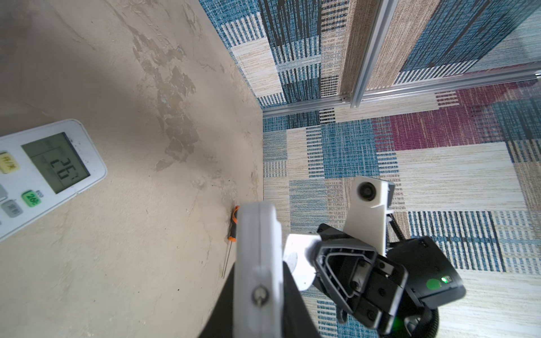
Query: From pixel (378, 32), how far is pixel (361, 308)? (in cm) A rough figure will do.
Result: 52 centimetres
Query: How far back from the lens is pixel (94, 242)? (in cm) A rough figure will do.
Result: 18 centimetres
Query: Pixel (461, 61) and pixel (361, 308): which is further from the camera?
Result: pixel (461, 61)
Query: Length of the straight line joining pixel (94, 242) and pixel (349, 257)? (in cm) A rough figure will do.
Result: 26 centimetres
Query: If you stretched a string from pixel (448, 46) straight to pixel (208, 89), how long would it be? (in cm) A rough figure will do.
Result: 69 centimetres
